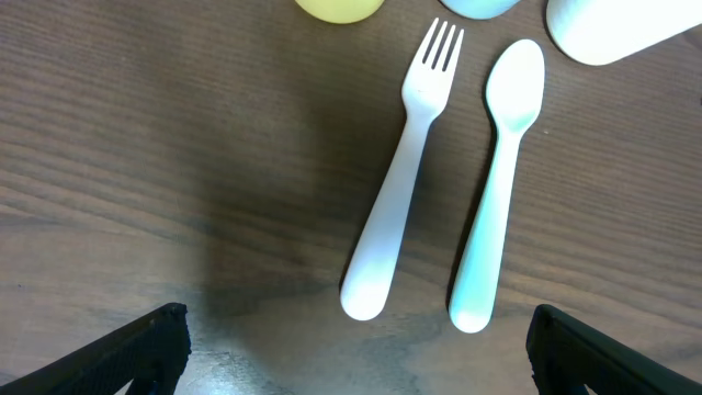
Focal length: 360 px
Operator: Pixel <215, 314> or pixel <558, 30>: which one is farther away from the camera?
Robot: Pixel <558, 30>
Operator: how far away is pixel <363, 51> from the camera in this shot
In inches, please.
Robot: About 7.6 inches
Operator: Note to self: check how much farther pixel <451, 140> is from the camera than pixel <246, 289>. In inches, please.
Robot: About 1.1 inches
Operator: Tell me the distance from the viewpoint to pixel <318, 31>. In inches, please.
Robot: About 7.5 inches
Operator: Based on this photo, what's the distance between pixel <558, 30> and pixel <246, 289>? In inches, please.
Robot: About 8.8 inches
Operator: How much is the distance from pixel <451, 140> to pixel <215, 314>? In inches, please.
Robot: About 5.8 inches
